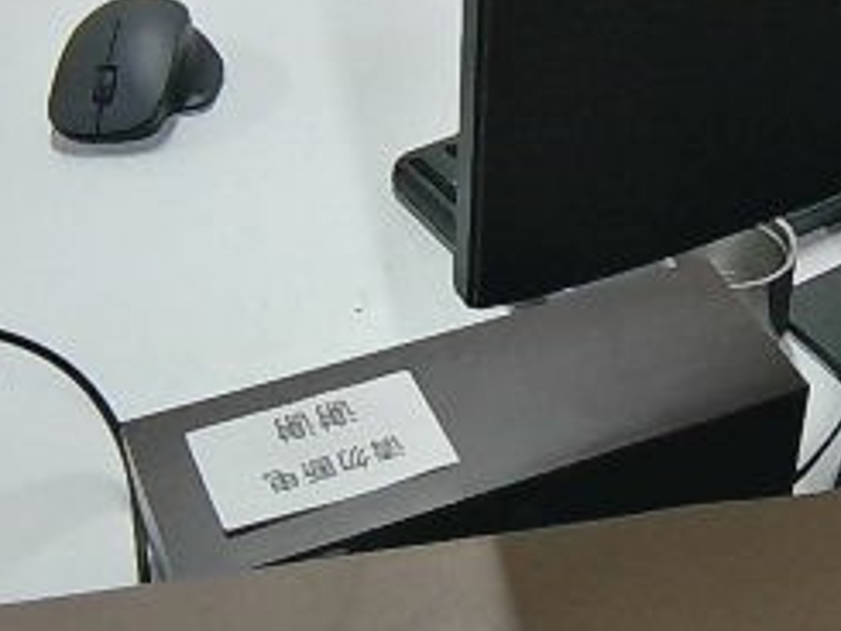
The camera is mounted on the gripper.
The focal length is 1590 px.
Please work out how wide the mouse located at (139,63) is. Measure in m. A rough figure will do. 0.08 m.
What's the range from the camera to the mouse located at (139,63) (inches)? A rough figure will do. 30 in.
